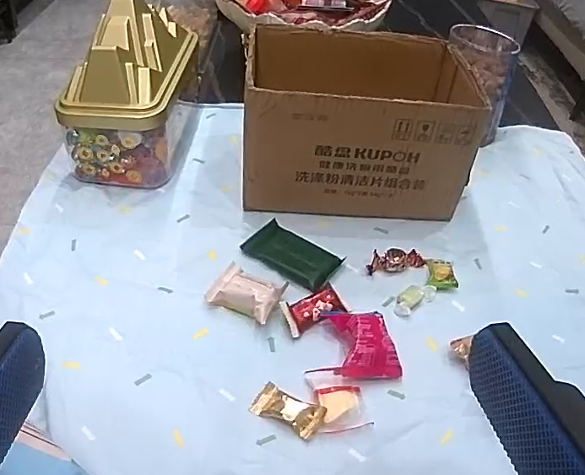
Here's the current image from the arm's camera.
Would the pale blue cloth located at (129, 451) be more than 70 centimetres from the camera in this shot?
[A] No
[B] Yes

A

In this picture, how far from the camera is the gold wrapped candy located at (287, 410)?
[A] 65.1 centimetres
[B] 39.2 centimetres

B

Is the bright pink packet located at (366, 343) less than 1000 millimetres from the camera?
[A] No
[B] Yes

B

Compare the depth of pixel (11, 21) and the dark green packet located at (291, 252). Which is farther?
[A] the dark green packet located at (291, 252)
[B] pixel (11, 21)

B

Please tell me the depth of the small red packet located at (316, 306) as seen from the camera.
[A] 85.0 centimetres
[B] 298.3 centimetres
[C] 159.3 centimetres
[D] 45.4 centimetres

D

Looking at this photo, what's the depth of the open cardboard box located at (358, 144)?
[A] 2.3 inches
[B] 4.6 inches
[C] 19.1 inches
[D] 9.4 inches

C

